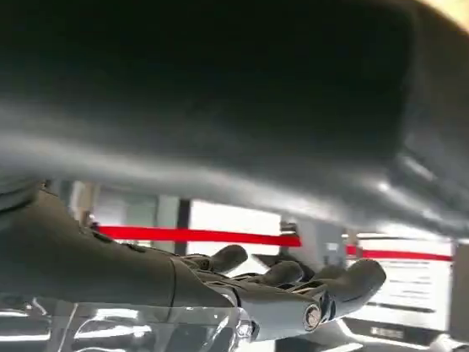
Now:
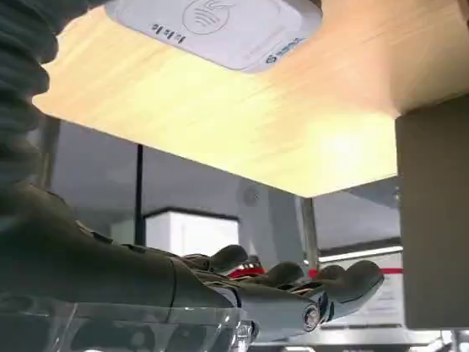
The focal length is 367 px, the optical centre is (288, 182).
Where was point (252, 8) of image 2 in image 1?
out of view
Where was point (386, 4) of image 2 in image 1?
out of view
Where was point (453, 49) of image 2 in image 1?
out of view
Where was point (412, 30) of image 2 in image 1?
out of view
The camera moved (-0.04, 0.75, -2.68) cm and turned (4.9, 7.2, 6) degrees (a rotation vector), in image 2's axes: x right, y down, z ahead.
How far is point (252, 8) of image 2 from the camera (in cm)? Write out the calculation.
Same point in image 1: out of view, so can't triangulate
Depth ≈ 22.6 cm
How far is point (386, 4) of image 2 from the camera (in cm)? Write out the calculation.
Same point in image 1: out of view, so can't triangulate
Depth ≈ 26.7 cm
